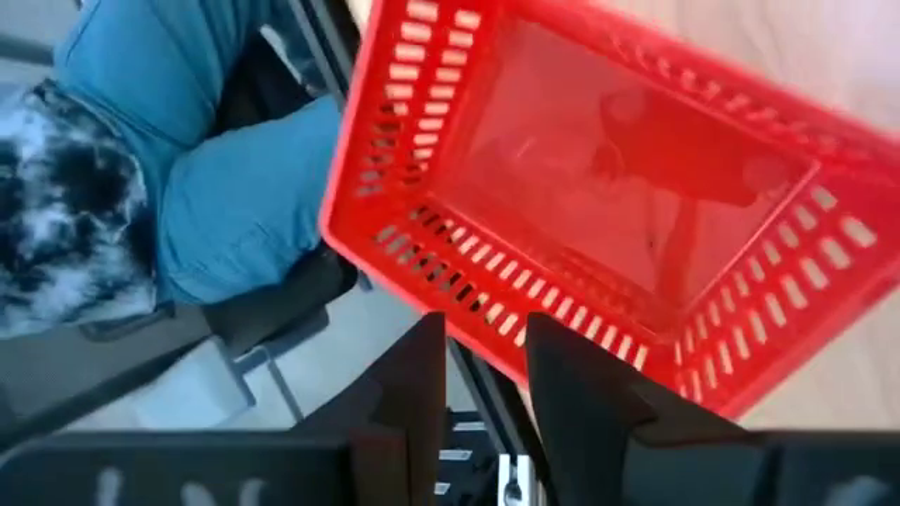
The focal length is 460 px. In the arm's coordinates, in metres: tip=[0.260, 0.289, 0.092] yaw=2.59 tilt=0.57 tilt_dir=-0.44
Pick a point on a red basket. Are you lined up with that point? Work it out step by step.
Red basket: pixel (582, 177)
Going straight down, the gripper lands at: (601, 223)
Gap right in the picture ≈ -0.009 m
Gap up in the picture ≈ 0.017 m
Picture right, in the arm's axes = (cos(yaw), sin(yaw)) = (cos(2.59), sin(2.59)) = (-0.852, 0.524)
Picture up, in the arm's axes = (-sin(yaw), cos(yaw)) = (-0.524, -0.852)
Move = gap right × picture right + gap up × picture up = -0.009 × (-0.852, 0.524) + 0.017 × (-0.524, -0.852) = (-0.001, -0.019) m
Goal = tip + move = (0.260, 0.289) + (-0.001, -0.019) = (0.259, 0.270) m
Length of the move = √((-0.001)² + (-0.019)²) = 0.019 m
Lined up (within 0.02 m)? 0.019 < 0.02, so yes
